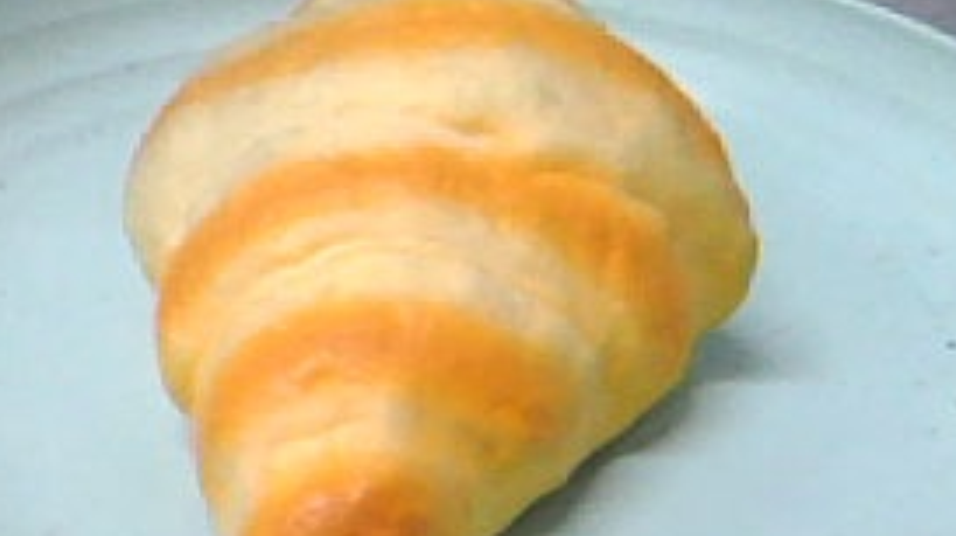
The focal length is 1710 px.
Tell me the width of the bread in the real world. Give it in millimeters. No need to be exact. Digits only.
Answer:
76
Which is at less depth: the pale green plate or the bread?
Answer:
bread
